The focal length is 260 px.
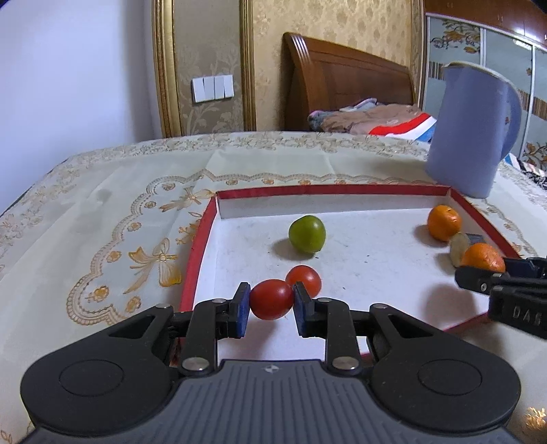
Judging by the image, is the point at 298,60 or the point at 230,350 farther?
the point at 298,60

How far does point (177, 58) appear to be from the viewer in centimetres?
68.0

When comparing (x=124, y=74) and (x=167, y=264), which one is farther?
(x=124, y=74)

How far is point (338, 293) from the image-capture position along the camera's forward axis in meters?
0.199

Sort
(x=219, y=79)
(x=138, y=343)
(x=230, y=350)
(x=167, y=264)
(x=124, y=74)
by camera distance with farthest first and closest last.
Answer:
(x=219, y=79)
(x=124, y=74)
(x=167, y=264)
(x=230, y=350)
(x=138, y=343)

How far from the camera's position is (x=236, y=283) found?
0.210 metres

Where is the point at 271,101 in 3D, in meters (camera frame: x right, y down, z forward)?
(0.001, -0.585, 1.091)

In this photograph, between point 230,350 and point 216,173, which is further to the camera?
point 216,173

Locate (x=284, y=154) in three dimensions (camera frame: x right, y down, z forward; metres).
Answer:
(0.024, -0.133, 0.455)

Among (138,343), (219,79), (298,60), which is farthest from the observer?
(298,60)

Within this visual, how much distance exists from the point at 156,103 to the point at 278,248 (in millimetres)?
759

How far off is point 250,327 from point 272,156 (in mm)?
338

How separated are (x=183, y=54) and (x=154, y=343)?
916 millimetres

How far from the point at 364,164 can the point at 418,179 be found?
0.103 meters

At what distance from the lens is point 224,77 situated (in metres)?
0.831

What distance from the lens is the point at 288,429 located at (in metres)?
0.039

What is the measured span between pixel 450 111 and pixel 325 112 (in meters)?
0.857

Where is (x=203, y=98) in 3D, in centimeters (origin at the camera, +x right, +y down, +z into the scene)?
(-24.4, -46.3, 81.7)

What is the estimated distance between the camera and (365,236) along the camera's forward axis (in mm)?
258

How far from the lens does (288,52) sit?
1.013 meters

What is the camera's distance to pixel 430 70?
2434mm

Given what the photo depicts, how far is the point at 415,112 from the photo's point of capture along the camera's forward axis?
4.871 ft

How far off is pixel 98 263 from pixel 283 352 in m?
0.207
